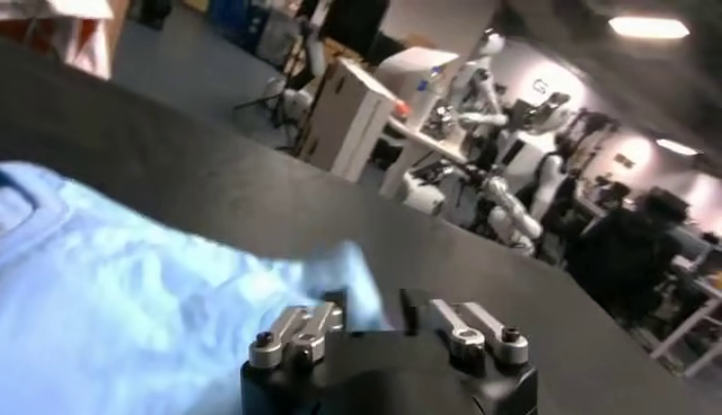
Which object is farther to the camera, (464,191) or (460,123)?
(464,191)

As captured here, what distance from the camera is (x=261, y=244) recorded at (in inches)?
14.25

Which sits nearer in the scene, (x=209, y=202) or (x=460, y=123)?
(x=209, y=202)

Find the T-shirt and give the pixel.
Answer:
(135,326)

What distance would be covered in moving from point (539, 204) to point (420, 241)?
1578 millimetres

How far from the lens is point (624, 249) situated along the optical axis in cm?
235.1

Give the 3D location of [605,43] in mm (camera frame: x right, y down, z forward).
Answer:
(3485, -2357, 5241)

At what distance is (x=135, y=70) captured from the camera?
9.250ft

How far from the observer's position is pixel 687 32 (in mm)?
4496

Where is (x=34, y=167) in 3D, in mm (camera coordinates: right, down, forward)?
(-242, -30, 271)

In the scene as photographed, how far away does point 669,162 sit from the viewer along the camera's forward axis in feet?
15.47

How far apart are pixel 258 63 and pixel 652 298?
5.21 metres

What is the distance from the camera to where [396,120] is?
148.3 cm

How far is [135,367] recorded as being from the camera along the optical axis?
0.670 ft

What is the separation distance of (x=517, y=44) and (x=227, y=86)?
15.506 ft

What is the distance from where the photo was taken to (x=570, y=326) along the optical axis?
0.58 metres

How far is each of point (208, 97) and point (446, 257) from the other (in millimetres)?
3081

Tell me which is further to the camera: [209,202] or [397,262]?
[397,262]
